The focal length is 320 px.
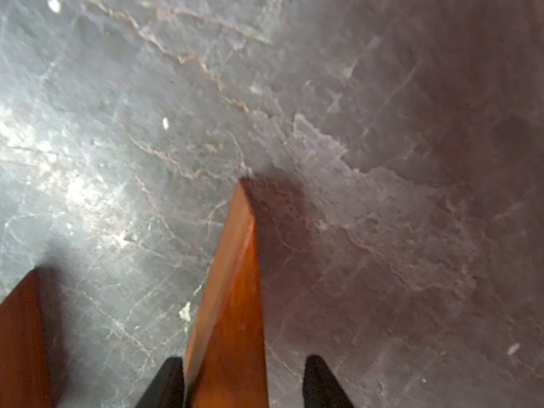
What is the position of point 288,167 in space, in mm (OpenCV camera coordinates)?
(5, -11, 104)

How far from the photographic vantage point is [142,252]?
0.103 metres

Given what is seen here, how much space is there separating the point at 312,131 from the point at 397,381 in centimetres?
10.9

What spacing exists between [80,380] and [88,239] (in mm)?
54

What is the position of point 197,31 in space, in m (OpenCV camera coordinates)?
(-0.021, -0.044, 0.085)

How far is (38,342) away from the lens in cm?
10.1

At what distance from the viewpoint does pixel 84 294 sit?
0.103 m

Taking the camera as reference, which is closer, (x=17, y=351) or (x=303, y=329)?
(x=17, y=351)

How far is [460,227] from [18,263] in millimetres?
151

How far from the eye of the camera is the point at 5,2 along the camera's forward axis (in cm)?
7.4

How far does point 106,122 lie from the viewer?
8.8 cm

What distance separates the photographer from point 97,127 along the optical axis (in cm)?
8.8

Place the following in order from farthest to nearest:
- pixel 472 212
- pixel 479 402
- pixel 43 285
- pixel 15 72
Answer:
pixel 479 402 → pixel 472 212 → pixel 43 285 → pixel 15 72

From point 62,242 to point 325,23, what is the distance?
100 millimetres

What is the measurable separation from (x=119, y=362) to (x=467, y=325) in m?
0.137

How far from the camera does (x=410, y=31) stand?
0.098 m

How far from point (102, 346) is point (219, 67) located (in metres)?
0.098

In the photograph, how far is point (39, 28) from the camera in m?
0.077

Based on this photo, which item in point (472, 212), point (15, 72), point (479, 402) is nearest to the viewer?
point (15, 72)

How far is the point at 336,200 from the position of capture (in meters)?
0.111

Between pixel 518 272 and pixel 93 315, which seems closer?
pixel 93 315

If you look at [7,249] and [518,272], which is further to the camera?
[518,272]

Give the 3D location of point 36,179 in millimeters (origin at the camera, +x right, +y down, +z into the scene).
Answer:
(-70, -7, 89)
